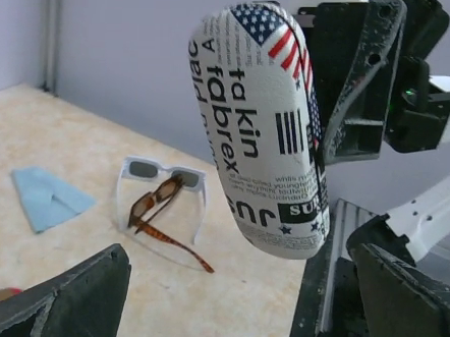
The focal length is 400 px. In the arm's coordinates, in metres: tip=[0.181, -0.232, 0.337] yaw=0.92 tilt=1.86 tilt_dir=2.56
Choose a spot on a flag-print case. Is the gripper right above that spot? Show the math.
Flag-print case: at (247, 50)
Going straight down, the gripper lands: below the image
Gap right in the image ~ -0.011 m
Gap up in the image ~ 0.074 m
Image right, in the arm's axes = (cos(yaw), sin(yaw)) = (cos(0.92), sin(0.92)) = (0.606, 0.796)
Image up, in the arm's axes = (-sin(yaw), cos(yaw)) = (-0.796, 0.606)
Move = gap right * image right + gap up * image up = -0.011 * (0.606, 0.796) + 0.074 * (-0.796, 0.606) = (-0.066, 0.036) m
Target = tip + move = (0.181, -0.232) + (-0.066, 0.036) = (0.115, -0.196) m
Distance to move = sqrt((-0.066)**2 + 0.036**2) = 0.075 m
Lined up (within 0.02 m)? 0.075 >= 0.02, so no
